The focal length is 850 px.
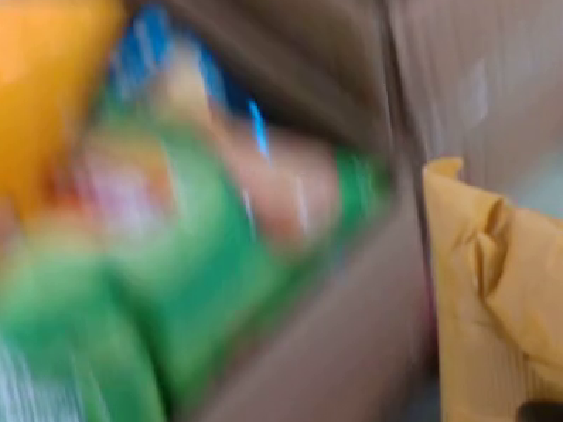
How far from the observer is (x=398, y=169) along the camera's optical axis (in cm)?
30.2

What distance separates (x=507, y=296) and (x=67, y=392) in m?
0.149

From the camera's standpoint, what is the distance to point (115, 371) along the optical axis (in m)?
0.230

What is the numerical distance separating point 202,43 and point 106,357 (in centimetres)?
17.8

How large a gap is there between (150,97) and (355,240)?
104 mm

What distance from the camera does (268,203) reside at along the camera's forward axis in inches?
10.81

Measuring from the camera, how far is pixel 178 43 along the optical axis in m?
0.363

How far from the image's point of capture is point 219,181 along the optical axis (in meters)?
0.275

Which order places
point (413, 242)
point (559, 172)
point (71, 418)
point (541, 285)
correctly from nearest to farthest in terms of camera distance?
point (541, 285), point (71, 418), point (413, 242), point (559, 172)

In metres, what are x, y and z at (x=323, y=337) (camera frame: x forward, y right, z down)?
(0.273, 0.013, 0.041)

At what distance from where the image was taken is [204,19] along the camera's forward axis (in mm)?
367

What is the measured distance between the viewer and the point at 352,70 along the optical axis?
313 millimetres

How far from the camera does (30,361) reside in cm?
22.8

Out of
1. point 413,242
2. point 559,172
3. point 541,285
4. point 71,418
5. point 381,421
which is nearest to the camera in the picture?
point 541,285

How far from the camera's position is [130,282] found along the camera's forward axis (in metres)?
0.246

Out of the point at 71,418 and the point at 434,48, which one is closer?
the point at 71,418

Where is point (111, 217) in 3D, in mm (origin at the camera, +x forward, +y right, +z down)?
(259, -51, 2)

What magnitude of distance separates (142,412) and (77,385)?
0.019 metres

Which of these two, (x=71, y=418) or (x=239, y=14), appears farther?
(x=239, y=14)

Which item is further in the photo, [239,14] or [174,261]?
[239,14]

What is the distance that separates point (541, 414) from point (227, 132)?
22.2 cm

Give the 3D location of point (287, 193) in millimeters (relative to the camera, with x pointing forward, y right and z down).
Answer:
(279, 2, -6)

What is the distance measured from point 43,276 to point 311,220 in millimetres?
84
